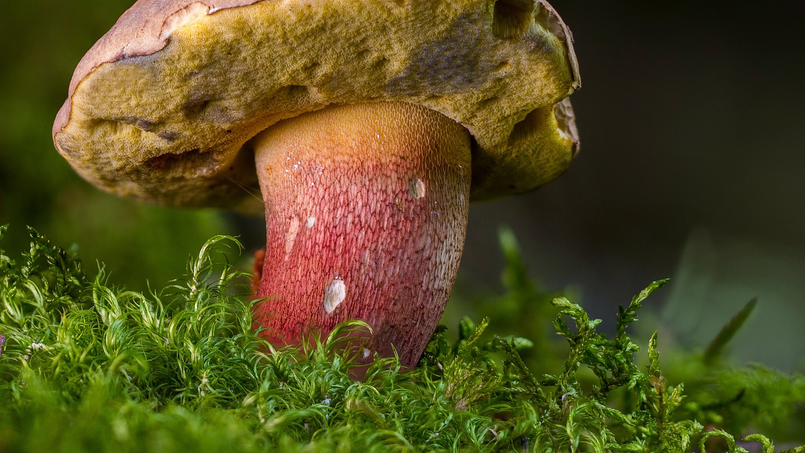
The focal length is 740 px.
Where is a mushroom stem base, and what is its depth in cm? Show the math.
Pixel: (362, 224)
Edges: (360, 361), (383, 102)
Size in the image = √((383 - 360)² + (361 - 102)²) = 260 px
Real size ≈ 4.5 cm
Depth = focal length · real size / size in the image = 740 · 4.5 / 260 = 12.8 cm
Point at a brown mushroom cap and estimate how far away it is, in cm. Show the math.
Pixel: (319, 59)
Edges: (71, 90), (567, 29)
Size in the image = √((567 - 71)² + (90 - 29)²) = 500 px
Real size ≈ 7.5 cm
Depth = focal length · real size / size in the image = 740 · 7.5 / 500 = 11.1 cm
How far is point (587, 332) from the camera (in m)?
0.11
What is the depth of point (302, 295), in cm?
12.5
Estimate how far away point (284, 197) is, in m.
0.13
